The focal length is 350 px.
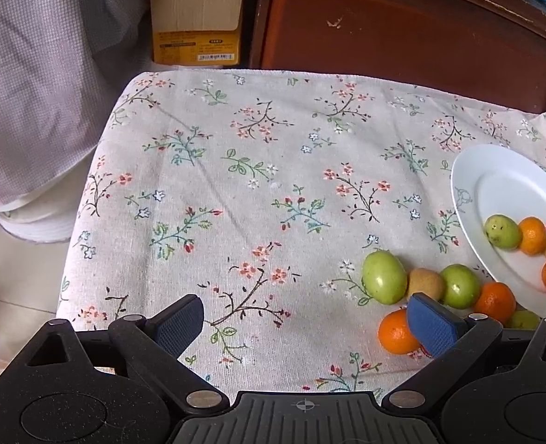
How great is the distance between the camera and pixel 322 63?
0.341 metres

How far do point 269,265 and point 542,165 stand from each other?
385 millimetres

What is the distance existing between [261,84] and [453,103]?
0.787 ft

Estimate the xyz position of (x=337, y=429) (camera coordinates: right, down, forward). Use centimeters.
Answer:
(1.0, 3.6, 5.1)

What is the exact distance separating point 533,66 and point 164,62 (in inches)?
20.38

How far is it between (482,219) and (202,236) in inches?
9.14

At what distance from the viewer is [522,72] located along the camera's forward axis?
0.329 meters

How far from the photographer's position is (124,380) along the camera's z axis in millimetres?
65

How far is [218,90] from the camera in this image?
319 millimetres

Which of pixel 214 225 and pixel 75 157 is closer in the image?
pixel 214 225

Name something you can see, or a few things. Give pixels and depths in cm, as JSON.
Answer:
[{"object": "tabletop", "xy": [259, 172], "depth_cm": 26.9}, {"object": "loose orange", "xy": [395, 333], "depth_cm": 18.4}]

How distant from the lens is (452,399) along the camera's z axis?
5.6 centimetres

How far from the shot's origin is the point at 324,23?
0.301 meters

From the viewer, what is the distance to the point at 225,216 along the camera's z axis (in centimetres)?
24.2

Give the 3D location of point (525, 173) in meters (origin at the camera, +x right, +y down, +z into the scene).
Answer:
(0.281, -0.054, 0.310)

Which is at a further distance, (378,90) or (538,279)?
(378,90)

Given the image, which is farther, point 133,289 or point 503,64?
point 503,64

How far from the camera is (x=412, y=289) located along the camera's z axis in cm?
20.7
